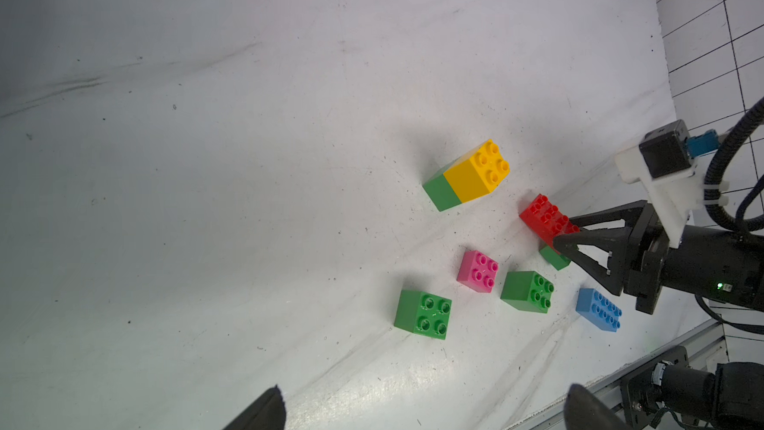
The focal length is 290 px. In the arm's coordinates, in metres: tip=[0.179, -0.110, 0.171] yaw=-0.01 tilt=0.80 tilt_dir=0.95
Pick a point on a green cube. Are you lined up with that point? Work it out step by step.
Green cube: pixel (422, 313)
Spot straight below the gripper: (312, 330)
Gap right in the picture ≈ 0.077 m
Gap up in the picture ≈ 0.011 m
Picture right, in the arm's axes = (cos(yaw), sin(yaw)) = (cos(-0.01), sin(-0.01)) = (1.000, -0.010)
Picture up, in the arm's axes = (-sin(yaw), cos(yaw)) = (0.010, 1.000)
Move = gap right × picture right + gap up × picture up = 0.077 × (1.000, -0.010) + 0.011 × (0.010, 1.000) = (0.077, 0.010) m
New position = tip + move = (0.179, -0.110) + (0.077, 0.010) = (0.256, -0.100) m
Distance to move = √(0.077² + 0.010²) = 0.078 m
Lined up (within 0.02 m)? 0.078 ≥ 0.02, so no
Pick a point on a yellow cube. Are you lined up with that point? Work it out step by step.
Yellow cube: pixel (474, 175)
Spot straight below the gripper: (312, 330)
Gap right in the picture ≈ 0.104 m
Gap up in the picture ≈ 0.113 m
Picture right, in the arm's axes = (cos(yaw), sin(yaw)) = (cos(-0.01), sin(-0.01)) = (1.000, -0.010)
Picture up, in the arm's axes = (-sin(yaw), cos(yaw)) = (0.010, 1.000)
Move = gap right × picture right + gap up × picture up = 0.104 × (1.000, -0.010) + 0.113 × (0.010, 1.000) = (0.105, 0.112) m
New position = tip + move = (0.179, -0.110) + (0.105, 0.112) = (0.284, 0.002) m
Distance to move = √(0.105² + 0.112²) = 0.154 m
Lined up (within 0.02 m)? 0.154 ≥ 0.02, so no
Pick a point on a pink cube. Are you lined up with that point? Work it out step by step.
Pink cube: pixel (477, 272)
Spot straight below the gripper: (312, 330)
Gap right in the picture ≈ 0.150 m
Gap up in the picture ≈ 0.043 m
Picture right, in the arm's axes = (cos(yaw), sin(yaw)) = (cos(-0.01), sin(-0.01)) = (1.000, -0.010)
Picture up, in the arm's axes = (-sin(yaw), cos(yaw)) = (0.010, 1.000)
Move = gap right × picture right + gap up × picture up = 0.150 × (1.000, -0.010) + 0.043 × (0.010, 1.000) = (0.150, 0.041) m
New position = tip + move = (0.179, -0.110) + (0.150, 0.041) = (0.329, -0.069) m
Distance to move = √(0.150² + 0.041²) = 0.156 m
Lined up (within 0.02 m)? 0.156 ≥ 0.02, so no
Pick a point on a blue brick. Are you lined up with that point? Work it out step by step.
Blue brick: pixel (595, 306)
Spot straight below the gripper: (312, 330)
Gap right in the picture ≈ 0.340 m
Gap up in the picture ≈ 0.004 m
Picture right, in the arm's axes = (cos(yaw), sin(yaw)) = (cos(-0.01), sin(-0.01)) = (1.000, -0.010)
Picture up, in the arm's axes = (-sin(yaw), cos(yaw)) = (0.010, 1.000)
Move = gap right × picture right + gap up × picture up = 0.340 × (1.000, -0.010) + 0.004 × (0.010, 1.000) = (0.340, 0.001) m
New position = tip + move = (0.179, -0.110) + (0.340, 0.001) = (0.519, -0.109) m
Distance to move = √(0.340² + 0.001²) = 0.340 m
Lined up (within 0.02 m)? 0.340 ≥ 0.02, so no
